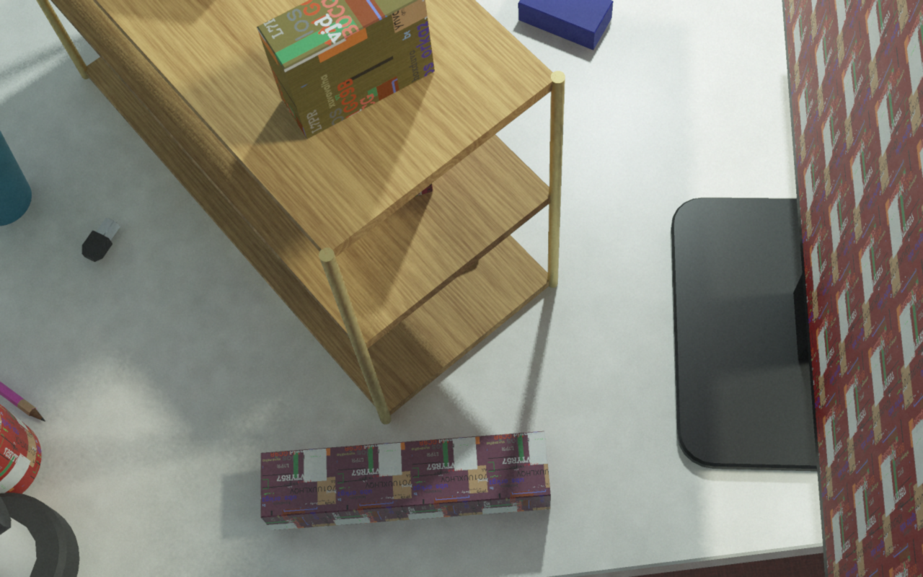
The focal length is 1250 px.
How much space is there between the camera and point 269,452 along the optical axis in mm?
895

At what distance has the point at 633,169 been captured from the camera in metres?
1.016

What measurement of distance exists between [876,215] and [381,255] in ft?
1.044

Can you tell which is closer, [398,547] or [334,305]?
[334,305]

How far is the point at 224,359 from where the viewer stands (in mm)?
969

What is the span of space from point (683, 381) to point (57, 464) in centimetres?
47.3

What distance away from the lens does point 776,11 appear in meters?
1.070

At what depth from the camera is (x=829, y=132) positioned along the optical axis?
2.605ft

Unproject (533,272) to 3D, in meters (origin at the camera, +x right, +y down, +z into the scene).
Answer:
(0.056, -0.013, 0.974)

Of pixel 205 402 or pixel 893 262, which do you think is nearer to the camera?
pixel 893 262

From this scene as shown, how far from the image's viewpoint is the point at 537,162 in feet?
3.359

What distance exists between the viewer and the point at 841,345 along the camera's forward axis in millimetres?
753

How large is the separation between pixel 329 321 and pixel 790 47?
404 mm

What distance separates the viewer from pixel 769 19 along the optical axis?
1.067m

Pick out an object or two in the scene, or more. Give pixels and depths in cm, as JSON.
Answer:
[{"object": "monitor", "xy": [844, 291], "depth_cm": 74.7}]

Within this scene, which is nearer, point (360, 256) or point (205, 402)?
point (360, 256)

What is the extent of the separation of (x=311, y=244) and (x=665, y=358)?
29.1cm

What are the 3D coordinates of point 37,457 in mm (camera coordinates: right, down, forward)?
(-315, 126, 931)
